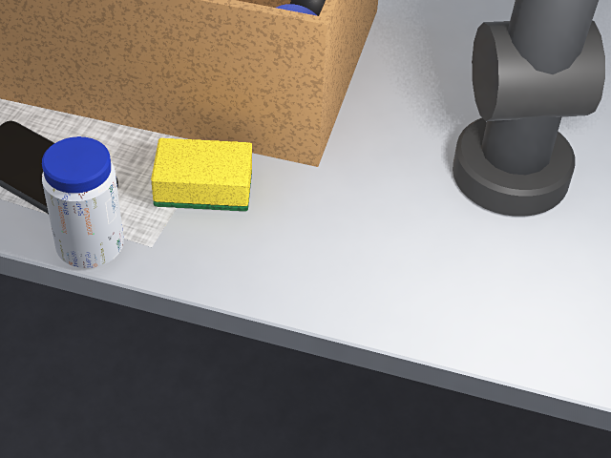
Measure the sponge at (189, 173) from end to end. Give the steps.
Actual span ≈ 8.8 cm
Edge pixels: (153, 172), (250, 177)
Span in pixels = √((250 − 153)² + (177 − 172)²) = 97 px
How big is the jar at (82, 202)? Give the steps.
Actual span ≈ 11.7 cm
Edge pixels: (72, 138), (93, 267)
Span in pixels = √((93 − 72)² + (267 − 138)²) = 131 px
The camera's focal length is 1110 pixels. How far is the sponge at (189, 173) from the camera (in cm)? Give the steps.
Distance from the camera = focal length × actual span ÷ span in pixels = 1110 × 8.8 ÷ 97 = 100.7 cm
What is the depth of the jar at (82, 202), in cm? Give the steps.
Distance from the camera = focal length × actual span ÷ span in pixels = 1110 × 11.7 ÷ 131 = 99.1 cm
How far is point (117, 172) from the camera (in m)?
1.054
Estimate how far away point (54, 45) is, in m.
1.045
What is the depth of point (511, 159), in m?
1.010
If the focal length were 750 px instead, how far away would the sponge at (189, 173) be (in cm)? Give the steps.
Distance from the camera = focal length × actual span ÷ span in pixels = 750 × 8.8 ÷ 97 = 68.0 cm
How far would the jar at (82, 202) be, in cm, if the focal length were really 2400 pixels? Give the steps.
Distance from the camera = focal length × actual span ÷ span in pixels = 2400 × 11.7 ÷ 131 = 214.4 cm
